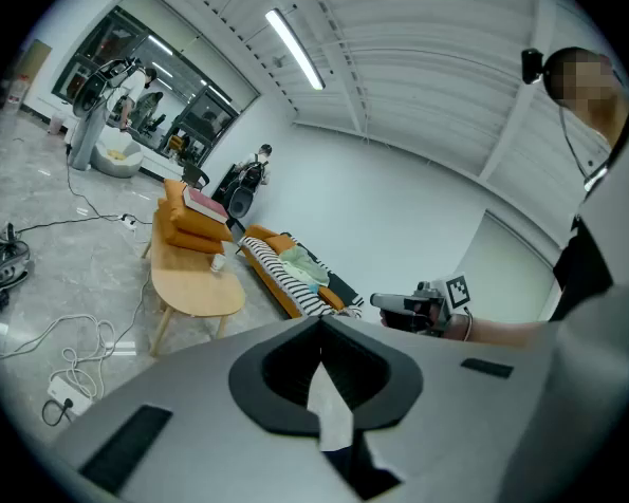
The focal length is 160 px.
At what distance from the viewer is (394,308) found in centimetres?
25.5

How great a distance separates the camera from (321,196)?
240.6 cm

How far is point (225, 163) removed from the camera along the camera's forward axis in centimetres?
273.3

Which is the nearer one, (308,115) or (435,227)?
(435,227)

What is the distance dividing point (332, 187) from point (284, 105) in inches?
92.86

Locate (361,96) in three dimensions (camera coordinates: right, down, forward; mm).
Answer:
(628, -2113, 1566)

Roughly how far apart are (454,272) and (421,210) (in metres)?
0.833

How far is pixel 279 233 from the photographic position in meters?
2.655

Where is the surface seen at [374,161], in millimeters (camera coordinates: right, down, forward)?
(904, -1355, 2085)

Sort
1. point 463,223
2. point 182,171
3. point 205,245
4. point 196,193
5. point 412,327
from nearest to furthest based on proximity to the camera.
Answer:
point 412,327
point 196,193
point 205,245
point 463,223
point 182,171

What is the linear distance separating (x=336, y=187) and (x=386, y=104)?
1.381 metres

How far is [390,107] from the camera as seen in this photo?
4.839ft

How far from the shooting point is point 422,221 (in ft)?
5.565

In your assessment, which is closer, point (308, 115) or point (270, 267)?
point (270, 267)

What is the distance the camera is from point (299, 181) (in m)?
2.674

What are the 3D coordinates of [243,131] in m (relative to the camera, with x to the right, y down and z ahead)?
(-1.442, -2.385, 2.554)

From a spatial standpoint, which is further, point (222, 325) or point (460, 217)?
point (460, 217)

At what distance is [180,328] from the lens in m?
0.818

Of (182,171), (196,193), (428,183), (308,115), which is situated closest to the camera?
(196,193)

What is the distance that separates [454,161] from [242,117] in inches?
143.40

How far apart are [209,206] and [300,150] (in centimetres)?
273.4

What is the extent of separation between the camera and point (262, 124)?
2.667 meters

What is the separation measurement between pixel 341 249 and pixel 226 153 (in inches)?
115.00
